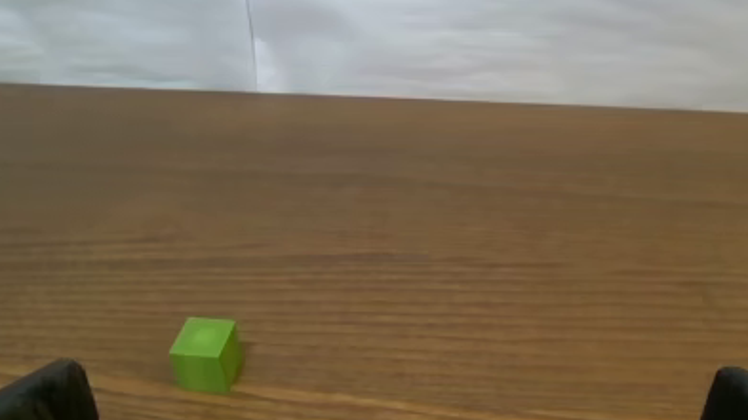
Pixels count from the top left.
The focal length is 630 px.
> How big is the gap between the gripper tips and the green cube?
22.9 cm.
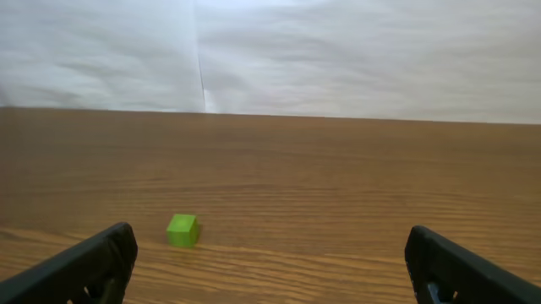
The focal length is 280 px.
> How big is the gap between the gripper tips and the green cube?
23.5 cm.
